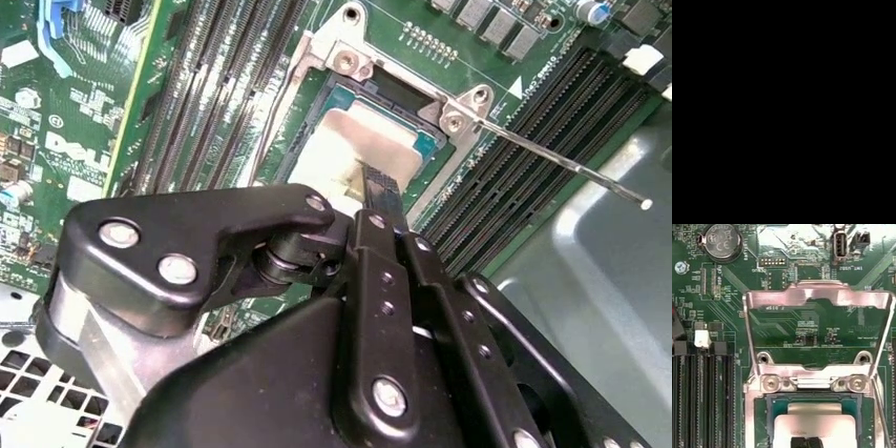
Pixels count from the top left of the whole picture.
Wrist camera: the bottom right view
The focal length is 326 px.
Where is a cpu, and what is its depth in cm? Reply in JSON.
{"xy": [814, 428], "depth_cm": 16.9}
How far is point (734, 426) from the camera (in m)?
0.18
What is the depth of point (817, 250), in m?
0.18
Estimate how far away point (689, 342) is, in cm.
17.2
